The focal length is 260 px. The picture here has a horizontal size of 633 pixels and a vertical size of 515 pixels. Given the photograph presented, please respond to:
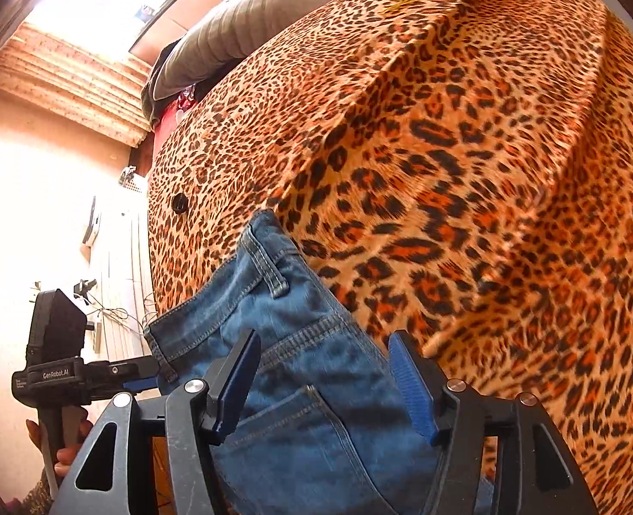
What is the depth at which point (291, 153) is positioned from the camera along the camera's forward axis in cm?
22.1

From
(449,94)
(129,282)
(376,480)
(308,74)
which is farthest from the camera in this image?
(129,282)

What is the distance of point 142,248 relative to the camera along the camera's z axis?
1.56 metres

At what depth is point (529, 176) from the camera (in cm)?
12.9

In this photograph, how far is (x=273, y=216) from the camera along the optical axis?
195 mm

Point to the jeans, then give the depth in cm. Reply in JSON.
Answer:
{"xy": [307, 356], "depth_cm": 15.9}

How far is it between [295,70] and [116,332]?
5.093ft

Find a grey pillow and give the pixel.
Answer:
[239,34]

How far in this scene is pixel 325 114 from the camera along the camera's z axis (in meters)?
0.21

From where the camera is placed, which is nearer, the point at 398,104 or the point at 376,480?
the point at 376,480

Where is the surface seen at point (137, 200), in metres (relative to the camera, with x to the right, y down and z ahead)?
(-1.434, -0.464, 1.721)

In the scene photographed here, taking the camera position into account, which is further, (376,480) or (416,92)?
(416,92)

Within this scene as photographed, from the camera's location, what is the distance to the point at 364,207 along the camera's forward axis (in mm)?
181

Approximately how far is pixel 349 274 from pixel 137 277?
172.9 centimetres

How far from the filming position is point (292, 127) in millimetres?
231

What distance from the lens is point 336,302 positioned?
0.16m

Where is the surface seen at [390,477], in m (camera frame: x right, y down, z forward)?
(0.045, 0.136, 0.116)

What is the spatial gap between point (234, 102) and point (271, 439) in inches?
15.10

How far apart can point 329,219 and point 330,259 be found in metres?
0.03
